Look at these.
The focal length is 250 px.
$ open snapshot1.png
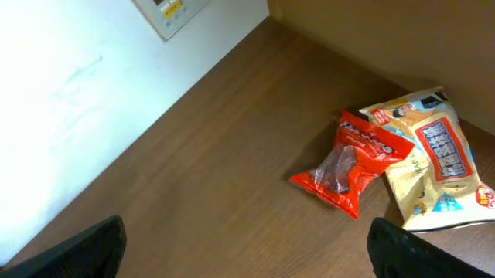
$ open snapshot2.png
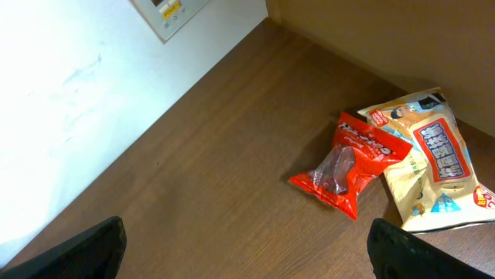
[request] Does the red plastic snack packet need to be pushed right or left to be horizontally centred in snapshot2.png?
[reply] left
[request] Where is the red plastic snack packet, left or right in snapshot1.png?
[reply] right
